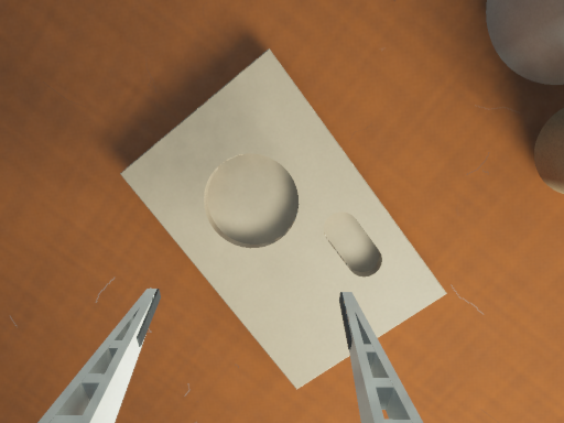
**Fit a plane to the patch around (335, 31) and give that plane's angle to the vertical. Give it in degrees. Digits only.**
90

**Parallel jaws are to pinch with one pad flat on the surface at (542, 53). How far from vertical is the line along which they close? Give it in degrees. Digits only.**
89

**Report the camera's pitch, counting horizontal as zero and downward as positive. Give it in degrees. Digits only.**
79

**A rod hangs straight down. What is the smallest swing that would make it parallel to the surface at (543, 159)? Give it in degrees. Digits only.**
4

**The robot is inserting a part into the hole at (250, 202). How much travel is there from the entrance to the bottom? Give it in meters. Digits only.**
0.006

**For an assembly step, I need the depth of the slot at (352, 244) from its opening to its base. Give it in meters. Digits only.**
0.006

